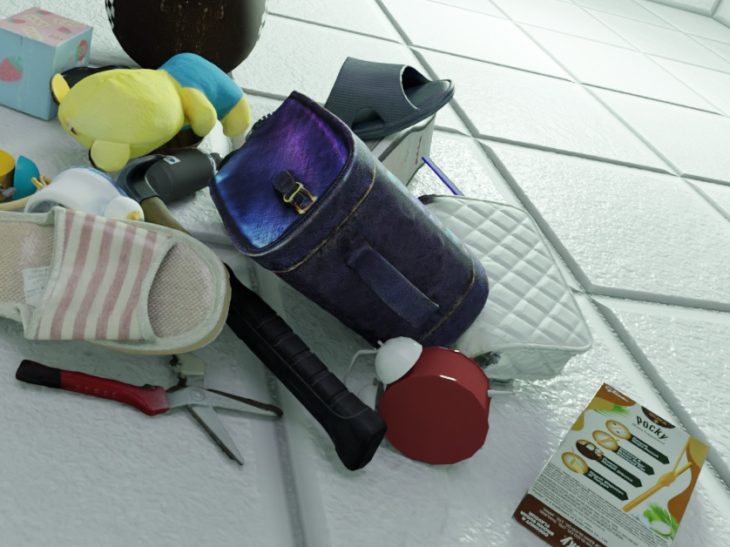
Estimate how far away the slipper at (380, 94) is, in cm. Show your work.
Edges: (325, 99), (451, 99)
True span across the line of sight ≈ 14.8 cm
Span in the image = 451 - 325 = 126 px
Focal length ≈ 800 px
Depth = focal length × true span / span in the image = 800 × 14.8 / 126 = 94.0 cm
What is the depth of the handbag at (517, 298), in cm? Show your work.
Edges: (490, 201), (531, 380)
True span across the line of sight ≈ 17.7 cm
Span in the image = √((531 - 490)² + (380 - 201)²) = 184 px
Depth = focal length × true span / span in the image = 800 × 17.7 / 184 = 77.0 cm
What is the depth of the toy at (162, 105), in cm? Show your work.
Edges: (61, 125), (244, 95)
True span across the line of sight ≈ 19.7 cm
Span in the image = √((244 - 61)² + (125 - 95)²) = 185 px
Depth = focal length × true span / span in the image = 800 × 19.7 / 185 = 85.2 cm
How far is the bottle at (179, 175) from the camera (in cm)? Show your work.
Edges: (155, 192), (218, 153)
True span across the line of sight ≈ 7.9 cm
Span in the image = √((218 - 155)² + (192 - 153)²) = 74 px
Depth = focal length × true span / span in the image = 800 × 7.9 / 74 = 85.4 cm
